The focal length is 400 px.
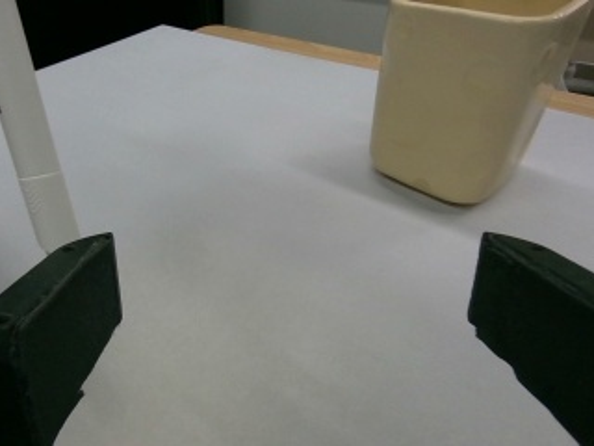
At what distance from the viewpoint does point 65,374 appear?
0.222 feet

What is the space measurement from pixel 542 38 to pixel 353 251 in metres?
0.130

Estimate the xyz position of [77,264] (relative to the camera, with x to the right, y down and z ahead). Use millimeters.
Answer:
(-43, 8, 74)

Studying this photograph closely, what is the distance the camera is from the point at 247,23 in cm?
166.2

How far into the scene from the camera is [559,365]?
7.5 centimetres

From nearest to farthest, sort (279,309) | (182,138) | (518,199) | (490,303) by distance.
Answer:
1. (490,303)
2. (279,309)
3. (518,199)
4. (182,138)

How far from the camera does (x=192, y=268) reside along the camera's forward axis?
0.217m

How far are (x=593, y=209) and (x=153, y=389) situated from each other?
10.47 inches

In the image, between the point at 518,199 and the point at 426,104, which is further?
the point at 518,199

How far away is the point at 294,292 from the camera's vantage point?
0.675 ft

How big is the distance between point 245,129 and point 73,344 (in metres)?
0.282

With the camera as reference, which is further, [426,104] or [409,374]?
[426,104]

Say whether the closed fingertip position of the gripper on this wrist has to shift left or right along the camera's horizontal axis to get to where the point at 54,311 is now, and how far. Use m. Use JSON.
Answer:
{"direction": "left", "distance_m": 0.039}

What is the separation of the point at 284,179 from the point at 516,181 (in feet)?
0.501

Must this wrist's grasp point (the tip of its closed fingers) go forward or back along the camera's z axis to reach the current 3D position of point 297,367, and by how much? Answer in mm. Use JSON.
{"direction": "forward", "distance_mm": 63}

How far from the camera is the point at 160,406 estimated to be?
160 millimetres

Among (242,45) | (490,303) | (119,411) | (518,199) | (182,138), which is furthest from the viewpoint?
(242,45)

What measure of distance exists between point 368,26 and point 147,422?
1.459 metres

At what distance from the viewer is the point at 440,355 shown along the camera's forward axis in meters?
0.181

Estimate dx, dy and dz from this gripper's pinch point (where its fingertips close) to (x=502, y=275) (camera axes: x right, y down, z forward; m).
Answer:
(0.044, 0.002, -0.026)

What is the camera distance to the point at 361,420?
0.159 metres

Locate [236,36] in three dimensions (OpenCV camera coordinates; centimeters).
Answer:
(-8.5, -26.3, 56.2)

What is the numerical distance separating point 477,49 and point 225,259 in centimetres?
16.2

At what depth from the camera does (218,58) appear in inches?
18.31

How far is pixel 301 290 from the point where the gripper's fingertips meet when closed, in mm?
97

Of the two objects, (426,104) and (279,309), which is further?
(426,104)

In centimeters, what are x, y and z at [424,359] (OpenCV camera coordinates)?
(5.4, 5.9, 17.9)
